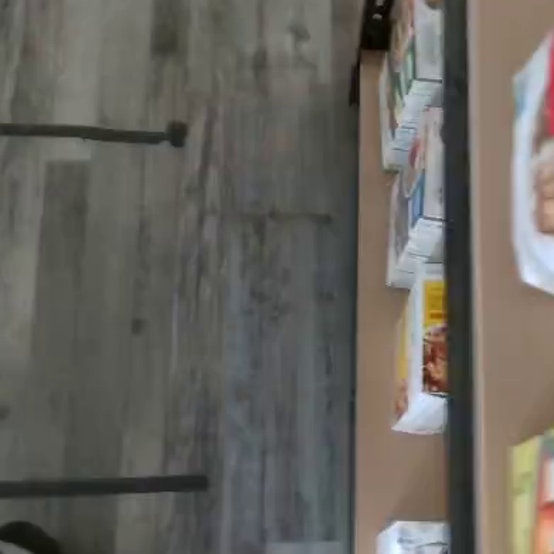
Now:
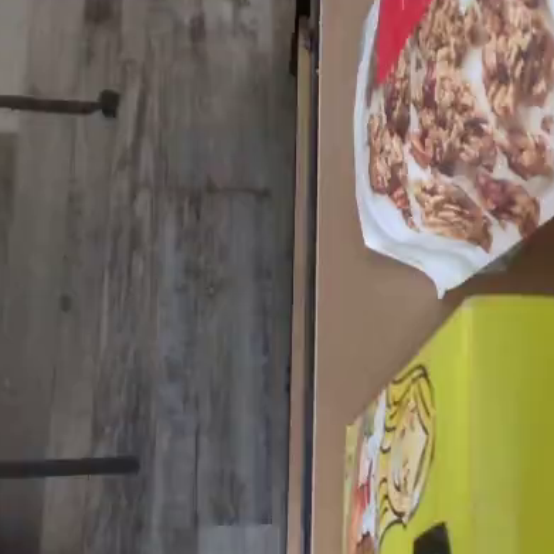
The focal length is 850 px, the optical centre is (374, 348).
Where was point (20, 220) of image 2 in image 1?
[93, 246]
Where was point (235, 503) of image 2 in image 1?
[300, 521]
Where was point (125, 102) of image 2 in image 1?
[192, 132]
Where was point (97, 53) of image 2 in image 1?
[164, 85]
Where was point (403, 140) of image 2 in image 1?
out of view
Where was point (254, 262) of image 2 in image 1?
[316, 286]
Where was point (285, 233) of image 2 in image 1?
[346, 258]
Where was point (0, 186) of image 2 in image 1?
[73, 213]
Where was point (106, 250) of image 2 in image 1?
[175, 274]
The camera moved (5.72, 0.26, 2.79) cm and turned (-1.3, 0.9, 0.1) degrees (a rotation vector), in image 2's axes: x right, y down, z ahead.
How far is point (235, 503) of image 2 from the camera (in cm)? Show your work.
Same point in image 1: (300, 521)
Lens distortion: small
Corrected for the turn = (300, 521) rotated by (1.3, -0.9, -0.1) degrees = (287, 501)
Shift in x = 287 - 235 = 52 px
Pixels from centre = 287 - 374 = -87 px
Depth = (focal length * move right - pixels from centre * move ahead) / shift = (850 * 5.72 - (-87) * 2.79) / 52 = (4862 - (-242.73)) / 52 = 5104.73 / 52 = 98.2 cm
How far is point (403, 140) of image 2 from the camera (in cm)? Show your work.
Same point in image 1: out of view, so can't triangulate
Estimated depth: about 26.4 cm
